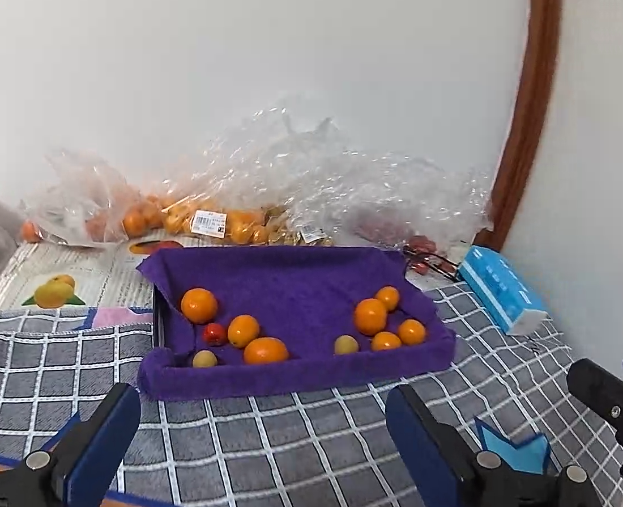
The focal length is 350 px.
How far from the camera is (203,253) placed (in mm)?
433

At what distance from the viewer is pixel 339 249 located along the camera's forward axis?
1.672ft

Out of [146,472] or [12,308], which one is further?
[12,308]

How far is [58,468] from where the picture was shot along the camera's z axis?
5.1 centimetres

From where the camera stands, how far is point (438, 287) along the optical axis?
54.4 centimetres

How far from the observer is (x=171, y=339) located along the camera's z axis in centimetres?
32.6

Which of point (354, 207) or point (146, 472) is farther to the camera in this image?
point (354, 207)

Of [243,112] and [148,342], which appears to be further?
[243,112]

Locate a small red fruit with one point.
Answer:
(216, 334)

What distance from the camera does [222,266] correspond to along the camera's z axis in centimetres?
44.5

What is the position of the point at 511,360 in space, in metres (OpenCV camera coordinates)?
(0.279, 0.135, 0.404)

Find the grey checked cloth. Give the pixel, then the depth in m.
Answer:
(269, 467), 0.239 m

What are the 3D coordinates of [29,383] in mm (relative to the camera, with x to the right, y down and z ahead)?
(-267, 118, 233)

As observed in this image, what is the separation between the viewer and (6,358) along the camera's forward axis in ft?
0.793

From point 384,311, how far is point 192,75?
45.4cm

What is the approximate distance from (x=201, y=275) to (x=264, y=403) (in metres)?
0.199

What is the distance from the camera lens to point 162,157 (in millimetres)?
537

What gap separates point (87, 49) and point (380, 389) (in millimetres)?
643

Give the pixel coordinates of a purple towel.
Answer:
(298, 286)

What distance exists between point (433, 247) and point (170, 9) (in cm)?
60.2
